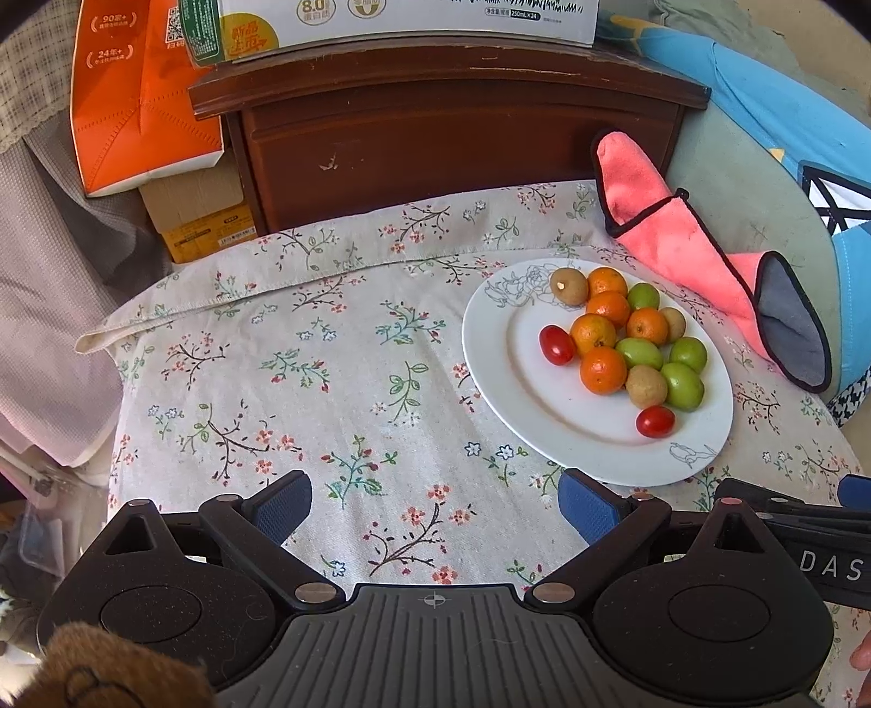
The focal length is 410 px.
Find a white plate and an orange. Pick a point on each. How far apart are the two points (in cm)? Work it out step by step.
White plate: pixel (578, 428), depth ≈ 22.9 cm
Orange: pixel (603, 367), depth ≈ 23.3 cm
Gap in the image plane ≈ 4.0 cm
Depth gap = 23.3 - 22.9 = 0.4 cm
Total distance = sqrt(gap in the image plane^2 + depth gap^2) = sqrt(4.0^2 + 0.4^2) = 4.0 cm
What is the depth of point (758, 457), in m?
0.22
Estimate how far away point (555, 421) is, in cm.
22.9
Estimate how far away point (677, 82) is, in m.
0.27
